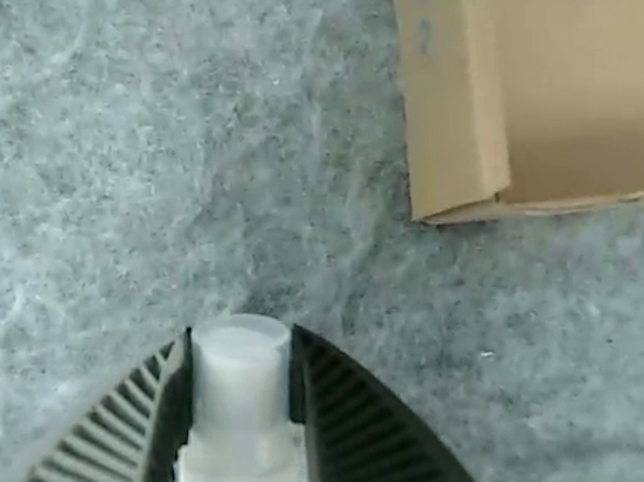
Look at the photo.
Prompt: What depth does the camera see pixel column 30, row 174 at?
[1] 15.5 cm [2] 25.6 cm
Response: 1

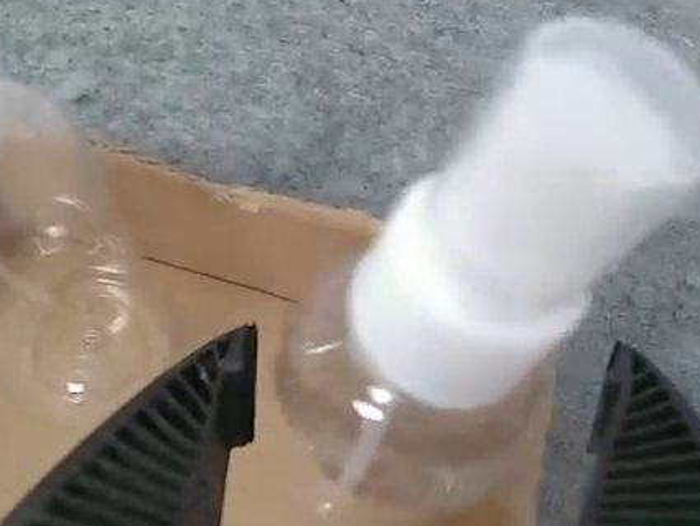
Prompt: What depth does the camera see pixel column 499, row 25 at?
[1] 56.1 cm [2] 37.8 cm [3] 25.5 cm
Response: 2

